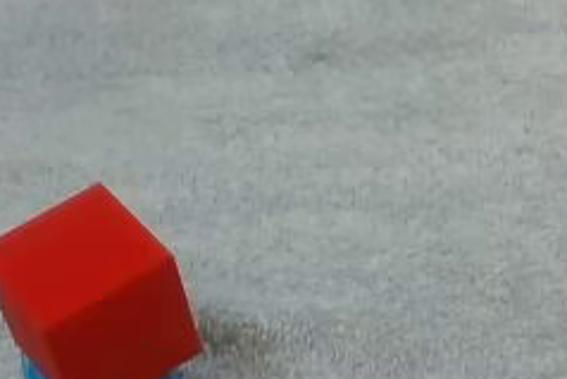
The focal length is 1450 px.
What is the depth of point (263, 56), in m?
0.55
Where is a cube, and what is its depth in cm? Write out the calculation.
Pixel: (84, 284)
Edges: (18, 344), (173, 260)
Apparent size = √((173 - 18)² + (344 - 260)²) = 176 px
Actual size ≈ 4.9 cm
Distance = focal length · actual size / apparent size = 1450 · 4.9 / 176 = 40.4 cm
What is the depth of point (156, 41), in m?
0.57
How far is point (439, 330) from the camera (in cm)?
44.1
